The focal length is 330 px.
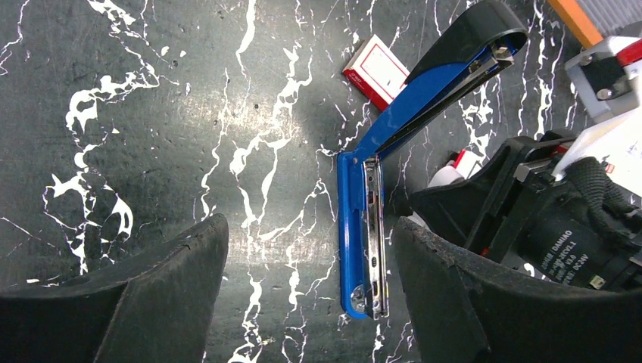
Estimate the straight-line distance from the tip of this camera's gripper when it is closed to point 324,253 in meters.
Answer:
0.147

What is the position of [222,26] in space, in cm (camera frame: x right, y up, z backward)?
(-6.8, 11.7, -24.0)

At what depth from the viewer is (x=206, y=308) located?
0.393 ft

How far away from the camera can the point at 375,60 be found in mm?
276

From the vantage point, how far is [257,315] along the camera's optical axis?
270 mm

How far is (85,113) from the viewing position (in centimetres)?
21.1

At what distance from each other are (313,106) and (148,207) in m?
0.149

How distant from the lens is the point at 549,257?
18.8cm

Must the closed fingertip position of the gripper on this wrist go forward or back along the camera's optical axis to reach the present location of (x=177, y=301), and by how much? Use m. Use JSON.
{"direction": "back", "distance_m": 0.055}

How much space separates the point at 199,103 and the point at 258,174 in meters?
0.068

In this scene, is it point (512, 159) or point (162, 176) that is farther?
point (162, 176)

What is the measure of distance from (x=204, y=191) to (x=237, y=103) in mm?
71

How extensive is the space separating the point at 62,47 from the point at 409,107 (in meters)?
0.221

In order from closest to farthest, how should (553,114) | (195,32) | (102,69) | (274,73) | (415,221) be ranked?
1. (102,69)
2. (195,32)
3. (274,73)
4. (415,221)
5. (553,114)

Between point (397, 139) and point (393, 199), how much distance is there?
93mm

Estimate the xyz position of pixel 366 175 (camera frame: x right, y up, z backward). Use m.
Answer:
(0.042, 0.007, -0.267)

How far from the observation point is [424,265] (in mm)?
109

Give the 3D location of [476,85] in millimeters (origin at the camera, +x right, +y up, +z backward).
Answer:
(87, 54, -175)

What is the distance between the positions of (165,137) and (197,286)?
154 mm

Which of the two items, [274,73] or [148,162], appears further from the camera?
[274,73]

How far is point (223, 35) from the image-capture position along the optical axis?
0.791 feet

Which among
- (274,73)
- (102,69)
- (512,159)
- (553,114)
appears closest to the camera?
(512,159)

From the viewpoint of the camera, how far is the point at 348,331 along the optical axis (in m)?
0.307

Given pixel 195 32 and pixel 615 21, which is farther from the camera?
pixel 615 21

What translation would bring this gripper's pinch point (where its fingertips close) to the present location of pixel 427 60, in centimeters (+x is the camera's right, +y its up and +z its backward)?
(6.6, 8.8, -3.5)

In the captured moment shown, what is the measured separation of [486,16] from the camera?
0.499 feet

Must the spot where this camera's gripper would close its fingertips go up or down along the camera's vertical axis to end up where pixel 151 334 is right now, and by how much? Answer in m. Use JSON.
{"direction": "down", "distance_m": 0.020}
